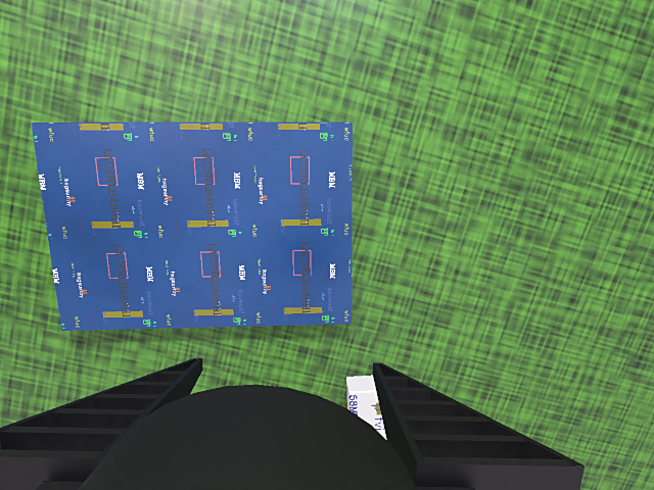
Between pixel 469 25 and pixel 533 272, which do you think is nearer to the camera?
pixel 469 25

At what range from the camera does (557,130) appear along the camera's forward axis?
219mm

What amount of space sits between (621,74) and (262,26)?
24.4 cm

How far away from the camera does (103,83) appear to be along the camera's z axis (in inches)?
8.02

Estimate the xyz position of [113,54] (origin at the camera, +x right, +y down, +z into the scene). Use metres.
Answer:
(-0.136, -0.122, 0.201)

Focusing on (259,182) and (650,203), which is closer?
(259,182)

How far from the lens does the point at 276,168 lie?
20.5 centimetres

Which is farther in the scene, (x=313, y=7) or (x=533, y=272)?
(x=533, y=272)

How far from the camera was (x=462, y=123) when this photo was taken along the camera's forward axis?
216 millimetres

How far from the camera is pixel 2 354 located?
229 mm

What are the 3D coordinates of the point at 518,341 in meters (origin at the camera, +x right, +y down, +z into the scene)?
(0.147, 0.074, 0.242)

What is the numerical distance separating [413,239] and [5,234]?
0.28 meters

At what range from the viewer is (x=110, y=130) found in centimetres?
19.8

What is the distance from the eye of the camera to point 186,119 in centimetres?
20.9

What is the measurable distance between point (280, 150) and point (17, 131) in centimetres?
17.3

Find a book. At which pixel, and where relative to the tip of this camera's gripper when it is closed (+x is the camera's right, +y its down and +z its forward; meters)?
[197,223], offset (-0.071, -0.060, 0.090)

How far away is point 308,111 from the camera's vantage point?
0.21 meters

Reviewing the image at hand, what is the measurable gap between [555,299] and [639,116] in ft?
0.46
